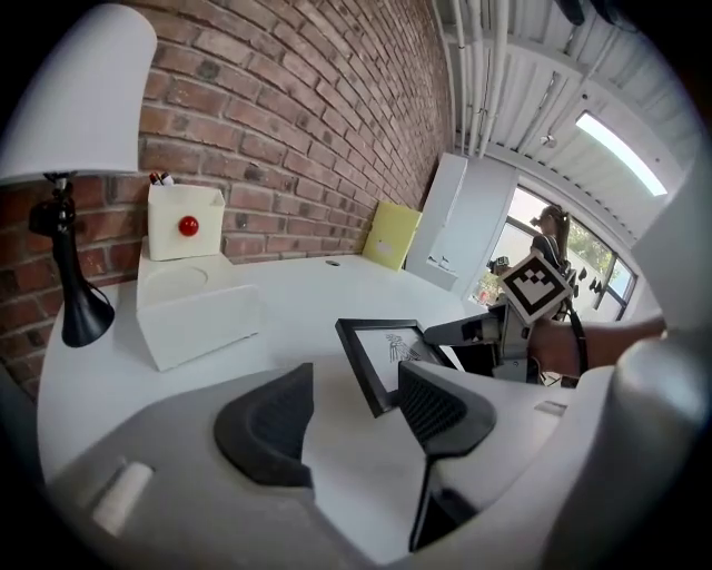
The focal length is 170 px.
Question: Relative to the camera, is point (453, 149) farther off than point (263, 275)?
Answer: yes

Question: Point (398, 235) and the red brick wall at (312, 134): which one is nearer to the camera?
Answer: the red brick wall at (312, 134)

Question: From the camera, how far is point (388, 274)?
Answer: 77.0 centimeters

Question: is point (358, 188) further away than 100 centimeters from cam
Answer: no

